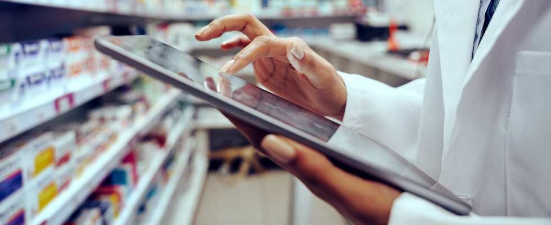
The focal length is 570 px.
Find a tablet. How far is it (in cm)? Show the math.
Position in the image: (277, 117)
Endpoints: (97, 38), (468, 207)
Apparent size = √((468 − 97)² + (207 − 38)²) = 408 px
Physical size ≈ 23.4 cm
Distance = focal length × physical size ÷ apparent size = 570 × 23.4 ÷ 408 = 32.7 cm
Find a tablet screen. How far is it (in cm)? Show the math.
Position in the image: (274, 108)
Endpoints: (105, 38), (448, 193)
Apparent size = √((448 − 105)² + (193 − 38)²) = 376 px
Physical size ≈ 23.1 cm
Distance = focal length × physical size ÷ apparent size = 570 × 23.1 ÷ 376 = 35.0 cm
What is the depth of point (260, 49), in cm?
41.1
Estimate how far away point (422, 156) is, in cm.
43.1
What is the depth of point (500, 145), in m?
0.37
